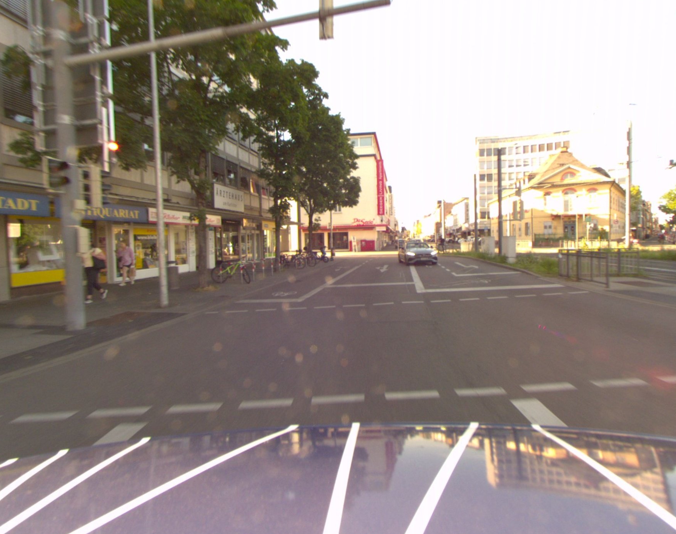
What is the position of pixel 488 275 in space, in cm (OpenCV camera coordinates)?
(564, 30, 1273)

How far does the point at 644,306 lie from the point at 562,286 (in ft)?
9.39

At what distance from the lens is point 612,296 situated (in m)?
7.81

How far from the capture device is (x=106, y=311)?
30.7 feet

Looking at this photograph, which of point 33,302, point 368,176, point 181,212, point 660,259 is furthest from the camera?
point 368,176

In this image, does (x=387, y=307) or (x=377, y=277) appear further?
(x=377, y=277)

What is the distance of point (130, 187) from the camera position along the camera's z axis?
14.6m

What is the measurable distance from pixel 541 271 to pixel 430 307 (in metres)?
7.35

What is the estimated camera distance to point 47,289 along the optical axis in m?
11.5

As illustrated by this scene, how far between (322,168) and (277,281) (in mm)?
12037

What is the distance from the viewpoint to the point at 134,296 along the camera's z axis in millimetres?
11398

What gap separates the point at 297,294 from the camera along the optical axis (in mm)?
11891

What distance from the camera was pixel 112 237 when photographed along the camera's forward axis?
1380cm

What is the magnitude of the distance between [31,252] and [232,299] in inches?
263

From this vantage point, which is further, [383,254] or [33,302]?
[383,254]

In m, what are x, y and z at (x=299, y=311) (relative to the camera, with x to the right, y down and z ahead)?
(-0.91, 1.09, 8.76)

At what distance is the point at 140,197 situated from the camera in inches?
598

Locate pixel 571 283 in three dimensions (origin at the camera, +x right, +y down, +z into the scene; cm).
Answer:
(686, 46, 991)

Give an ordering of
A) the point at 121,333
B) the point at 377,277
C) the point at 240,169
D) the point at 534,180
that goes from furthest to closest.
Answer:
the point at 534,180 → the point at 240,169 → the point at 377,277 → the point at 121,333

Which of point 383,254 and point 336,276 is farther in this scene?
point 383,254

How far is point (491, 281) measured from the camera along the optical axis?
1113 centimetres

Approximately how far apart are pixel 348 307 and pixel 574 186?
174ft

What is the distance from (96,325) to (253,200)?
19128 mm
